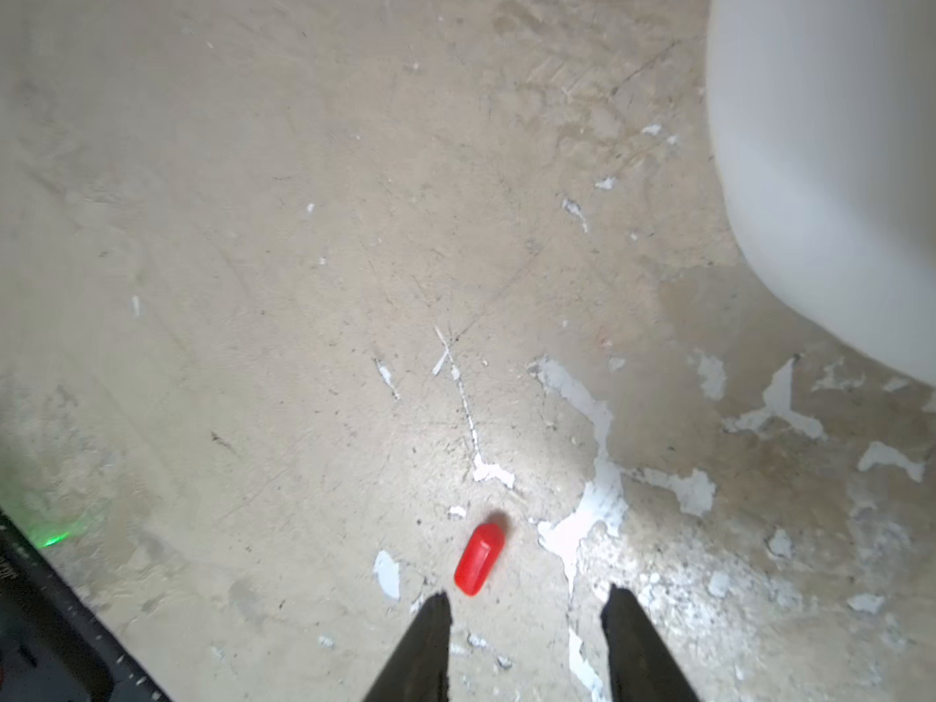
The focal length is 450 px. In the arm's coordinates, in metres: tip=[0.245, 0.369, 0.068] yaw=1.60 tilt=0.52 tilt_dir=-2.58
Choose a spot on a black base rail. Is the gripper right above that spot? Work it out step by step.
Black base rail: at (30, 631)
Where the gripper would land: (576, 523)
Gap right in the image: about -0.273 m
Gap up in the image: about -0.077 m
Image right, in the arm's axes = (cos(yaw), sin(yaw)) = (cos(1.60), sin(1.60)) = (-0.029, 1.000)
Image up, in the arm's axes = (-sin(yaw), cos(yaw)) = (-1.000, -0.029)
Move = gap right * image right + gap up * image up = -0.273 * (-0.029, 1.000) + (-0.077) * (-1.000, -0.029) = (0.085, -0.271) m
Goal = tip + move = (0.245, 0.369) + (0.085, -0.271) = (0.330, 0.098) m
Distance to move = sqrt(0.085^2 + (-0.271)^2) = 0.284 m
Lined up (within 0.02 m)? 0.284 >= 0.02, so no
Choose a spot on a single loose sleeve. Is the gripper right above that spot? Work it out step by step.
Single loose sleeve: at (479, 560)
Where the gripper would land: (576, 523)
Gap right in the image: about -0.031 m
Gap up in the image: about -0.012 m
Image right, in the arm's axes = (cos(yaw), sin(yaw)) = (cos(1.60), sin(1.60)) = (-0.029, 1.000)
Image up, in the arm's axes = (-sin(yaw), cos(yaw)) = (-1.000, -0.029)
Move = gap right * image right + gap up * image up = -0.031 * (-0.029, 1.000) + (-0.012) * (-1.000, -0.029) = (0.013, -0.031) m
Goal = tip + move = (0.245, 0.369) + (0.013, -0.031) = (0.258, 0.338) m
Distance to move = sqrt(0.013^2 + (-0.031)^2) = 0.034 m
Lined up (within 0.02 m)? 0.034 >= 0.02, so no
